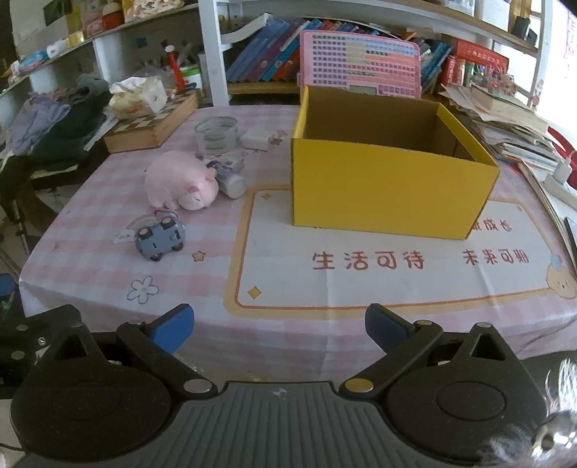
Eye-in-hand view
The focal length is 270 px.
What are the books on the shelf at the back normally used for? Reading
When you look at this photo, can you tell me which of the two, the spot at 171,131 or the spot at 72,268, is positioned farther away from the camera that took it? the spot at 171,131
I need to know: is the spot at 160,238 nearer the camera than the spot at 227,178 is? yep
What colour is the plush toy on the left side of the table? The plush toy is pink.
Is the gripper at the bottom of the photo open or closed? The gripper is open.
I want the one farther from the camera, the pink plush pig at 182,186 or the yellow cardboard box at 390,188. the pink plush pig
